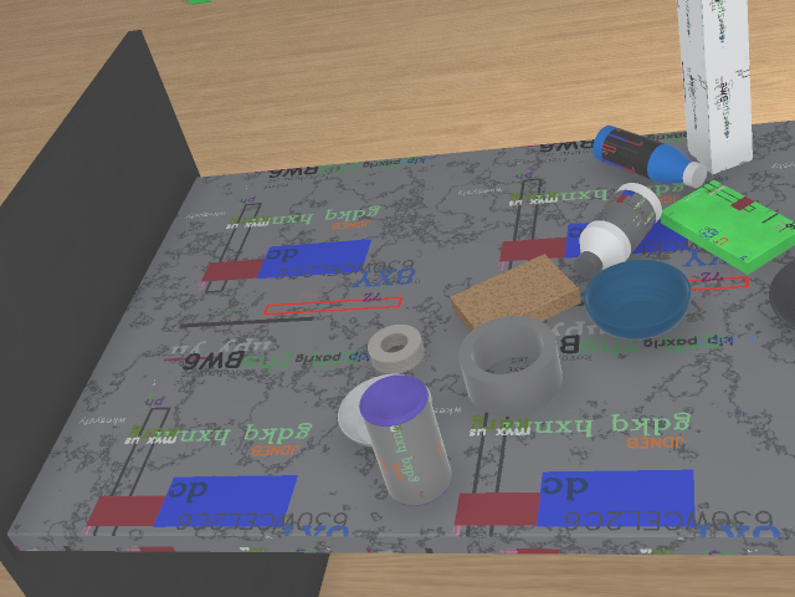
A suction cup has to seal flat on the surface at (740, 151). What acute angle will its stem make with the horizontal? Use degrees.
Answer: 0°
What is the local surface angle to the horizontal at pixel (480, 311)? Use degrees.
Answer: 0°
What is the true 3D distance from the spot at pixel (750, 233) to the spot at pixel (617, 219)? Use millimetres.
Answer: 149 millimeters
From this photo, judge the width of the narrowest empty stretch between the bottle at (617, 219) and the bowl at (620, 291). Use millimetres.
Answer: 12 millimeters
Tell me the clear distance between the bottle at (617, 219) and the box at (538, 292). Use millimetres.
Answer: 13 millimeters
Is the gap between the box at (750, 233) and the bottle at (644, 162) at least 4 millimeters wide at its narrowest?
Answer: yep
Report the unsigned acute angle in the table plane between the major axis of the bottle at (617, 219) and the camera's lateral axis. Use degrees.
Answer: 53°
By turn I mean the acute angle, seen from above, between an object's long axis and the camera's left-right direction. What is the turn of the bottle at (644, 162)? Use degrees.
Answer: 49°
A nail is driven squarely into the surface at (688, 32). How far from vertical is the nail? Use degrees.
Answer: 90°
